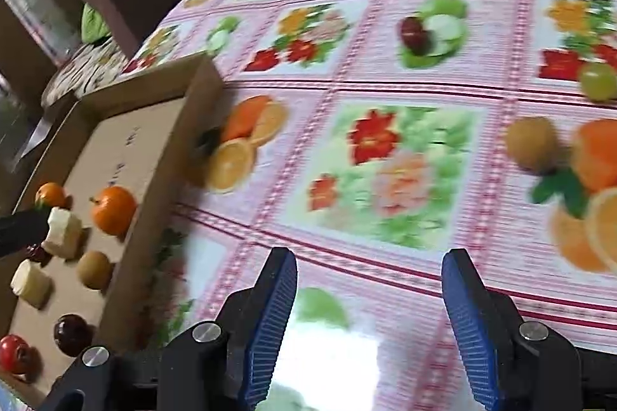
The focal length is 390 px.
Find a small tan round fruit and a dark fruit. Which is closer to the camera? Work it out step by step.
Small tan round fruit: pixel (530, 139), depth ≈ 17.4 cm
Dark fruit: pixel (414, 33), depth ≈ 26.3 cm
Comparison: 17.4 < 26.3
Answer: small tan round fruit
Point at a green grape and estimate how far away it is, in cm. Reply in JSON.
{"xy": [597, 79], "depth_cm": 18.8}
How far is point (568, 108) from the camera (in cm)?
20.1
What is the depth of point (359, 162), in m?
0.227
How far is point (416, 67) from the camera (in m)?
0.261
